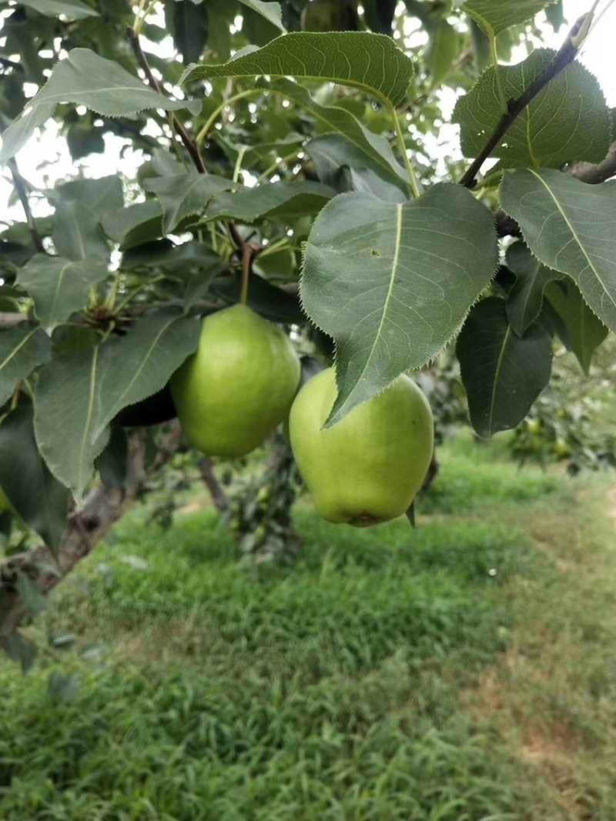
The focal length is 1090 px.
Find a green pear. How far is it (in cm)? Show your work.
Location: (361, 450)
Opposite edges: (294, 402), (417, 489)
Span in pixels = √((417 − 294)² + (489 − 402)²) = 151 px
True span ≈ 8.1 cm
Distance from the camera = focal length × true span ÷ span in pixels = 1090 × 8.1 ÷ 151 = 58.5 cm
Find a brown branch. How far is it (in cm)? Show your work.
Location: (524, 101)
Opposite edges: (460, 184), (585, 15)
Span in pixels = √((585 − 460)² + (184 − 15)²) = 210 px
True span ≈ 9.3 cm
Distance from the camera = focal length × true span ÷ span in pixels = 1090 × 9.3 ÷ 210 = 48.3 cm
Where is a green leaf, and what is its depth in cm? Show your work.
Location: (394, 282)
Opposite edges: (329, 423), (460, 186)
Span in pixels = √((460 − 329)² + (423 − 186)²) = 271 px
True span ≈ 11.1 cm
Distance from the camera = focal length × true span ÷ span in pixels = 1090 × 11.1 ÷ 271 = 44.6 cm
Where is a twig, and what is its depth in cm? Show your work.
Location: (177, 125)
Opposite edges: (126, 27), (242, 252)
Span in pixels = √((242 − 126)² + (252 − 27)²) = 253 px
True span ≈ 14.2 cm
Distance from the camera = focal length × true span ÷ span in pixels = 1090 × 14.2 ÷ 253 = 61.2 cm
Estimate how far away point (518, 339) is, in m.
0.594
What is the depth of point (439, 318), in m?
0.434
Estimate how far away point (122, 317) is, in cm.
68.8
